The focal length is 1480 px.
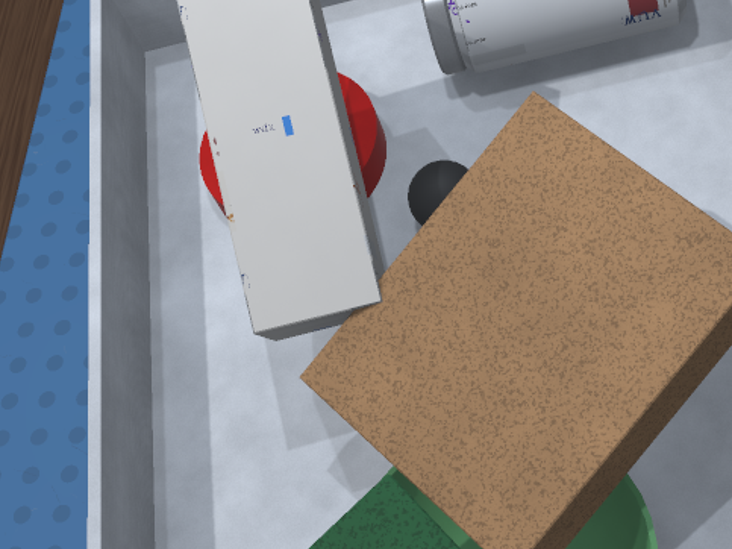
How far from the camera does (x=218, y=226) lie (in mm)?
924

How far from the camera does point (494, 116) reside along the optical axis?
0.91m

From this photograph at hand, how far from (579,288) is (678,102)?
0.22 metres

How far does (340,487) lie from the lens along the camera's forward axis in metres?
0.81

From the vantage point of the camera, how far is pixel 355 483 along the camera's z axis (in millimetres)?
809

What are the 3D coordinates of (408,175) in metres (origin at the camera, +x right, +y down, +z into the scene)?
(0.026, -0.061, 0.906)

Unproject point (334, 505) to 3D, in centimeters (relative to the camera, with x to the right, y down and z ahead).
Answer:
(-1.7, 12.5, 80.5)

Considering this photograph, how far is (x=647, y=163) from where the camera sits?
0.86 meters

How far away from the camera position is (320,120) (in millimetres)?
761

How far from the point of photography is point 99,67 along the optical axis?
91.9 cm

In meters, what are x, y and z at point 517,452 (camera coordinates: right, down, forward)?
(0.071, 0.084, 0.694)

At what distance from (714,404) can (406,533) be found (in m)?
0.19

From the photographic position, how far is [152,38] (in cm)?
100.7

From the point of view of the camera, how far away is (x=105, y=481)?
774 millimetres
